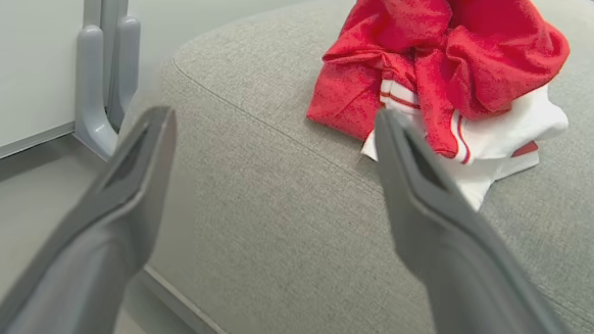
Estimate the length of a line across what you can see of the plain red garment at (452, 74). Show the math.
Actual size ≈ 14.3 cm
Endpoints: (349, 14), (509, 107)
Apparent size = sqrt((509 - 349)^2 + (107 - 14)^2) = 185 px
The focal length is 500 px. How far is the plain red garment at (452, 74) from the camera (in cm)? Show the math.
Depth = focal length * actual size / apparent size = 500 * 14.3 / 185 = 38.6 cm
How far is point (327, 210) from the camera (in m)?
0.38
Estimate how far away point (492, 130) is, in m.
0.36
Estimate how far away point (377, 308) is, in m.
0.36
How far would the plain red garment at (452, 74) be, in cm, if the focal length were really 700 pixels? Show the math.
Depth = focal length * actual size / apparent size = 700 * 14.3 / 185 = 54.1 cm
